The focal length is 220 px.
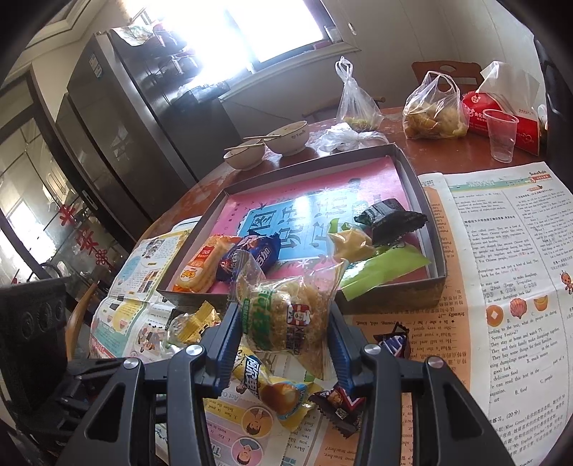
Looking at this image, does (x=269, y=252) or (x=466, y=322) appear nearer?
(x=466, y=322)

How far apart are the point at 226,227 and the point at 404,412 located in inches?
12.65

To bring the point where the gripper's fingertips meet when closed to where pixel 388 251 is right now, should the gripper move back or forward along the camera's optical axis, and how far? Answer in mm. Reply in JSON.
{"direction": "forward", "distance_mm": 21}

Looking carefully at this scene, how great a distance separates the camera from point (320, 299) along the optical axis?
99 millimetres

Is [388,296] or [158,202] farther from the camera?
[158,202]

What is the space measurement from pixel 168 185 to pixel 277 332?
3.492 ft

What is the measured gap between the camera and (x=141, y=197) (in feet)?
3.439

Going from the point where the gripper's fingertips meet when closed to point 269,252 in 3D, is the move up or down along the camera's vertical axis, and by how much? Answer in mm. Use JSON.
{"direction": "up", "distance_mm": 35}

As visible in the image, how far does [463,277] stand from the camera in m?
0.137

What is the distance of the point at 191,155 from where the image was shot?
0.938 metres

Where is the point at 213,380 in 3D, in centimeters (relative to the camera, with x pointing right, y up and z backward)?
(-2.5, -4.7, -6.7)

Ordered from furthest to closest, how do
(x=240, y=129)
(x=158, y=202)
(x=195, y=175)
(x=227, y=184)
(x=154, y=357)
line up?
(x=240, y=129), (x=158, y=202), (x=195, y=175), (x=227, y=184), (x=154, y=357)

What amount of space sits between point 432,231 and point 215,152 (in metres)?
1.195

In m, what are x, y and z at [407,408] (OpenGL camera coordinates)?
(0.079, -0.102, -0.098)

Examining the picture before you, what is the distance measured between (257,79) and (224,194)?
112.9 centimetres

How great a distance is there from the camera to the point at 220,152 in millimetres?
1130

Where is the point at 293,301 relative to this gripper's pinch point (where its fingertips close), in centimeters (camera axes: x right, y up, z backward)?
(0.3, 1.4, 3.3)

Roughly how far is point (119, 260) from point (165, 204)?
0.920 m

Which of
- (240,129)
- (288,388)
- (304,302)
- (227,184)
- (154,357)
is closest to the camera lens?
(304,302)

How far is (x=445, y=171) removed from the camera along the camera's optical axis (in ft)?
0.756

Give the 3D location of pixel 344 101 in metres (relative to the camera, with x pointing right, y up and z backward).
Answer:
(0.137, 0.341, -0.403)

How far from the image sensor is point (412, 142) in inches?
12.62

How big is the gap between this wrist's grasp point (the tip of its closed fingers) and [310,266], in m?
0.086

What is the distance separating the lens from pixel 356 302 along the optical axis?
0.150 m

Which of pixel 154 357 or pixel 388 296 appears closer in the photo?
pixel 388 296

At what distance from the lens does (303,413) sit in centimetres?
12.0
